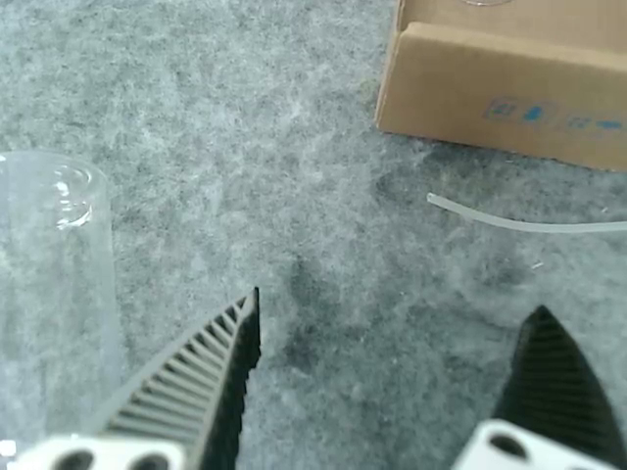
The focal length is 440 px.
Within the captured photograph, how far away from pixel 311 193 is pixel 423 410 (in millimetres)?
79

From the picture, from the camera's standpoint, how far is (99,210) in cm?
15.7

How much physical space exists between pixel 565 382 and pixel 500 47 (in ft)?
0.25

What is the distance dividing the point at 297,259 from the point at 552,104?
0.284ft

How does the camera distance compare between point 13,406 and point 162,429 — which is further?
point 13,406

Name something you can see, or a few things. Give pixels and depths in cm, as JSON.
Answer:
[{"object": "box", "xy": [509, 88], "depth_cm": 11.6}]

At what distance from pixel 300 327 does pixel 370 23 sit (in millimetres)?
113

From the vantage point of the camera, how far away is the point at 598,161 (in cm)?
14.0

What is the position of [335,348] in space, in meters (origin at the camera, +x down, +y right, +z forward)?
(0.035, 0.007, 0.142)

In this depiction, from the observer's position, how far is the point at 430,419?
0.14m

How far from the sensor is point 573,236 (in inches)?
5.64

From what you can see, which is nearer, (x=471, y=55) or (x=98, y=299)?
(x=471, y=55)

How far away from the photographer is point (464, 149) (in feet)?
0.50

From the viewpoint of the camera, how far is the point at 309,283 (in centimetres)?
14.7

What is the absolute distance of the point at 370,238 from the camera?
148mm

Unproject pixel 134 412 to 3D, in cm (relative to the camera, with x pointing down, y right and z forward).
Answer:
(3.3, -3.4, 8.5)

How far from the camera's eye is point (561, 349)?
10.1 centimetres
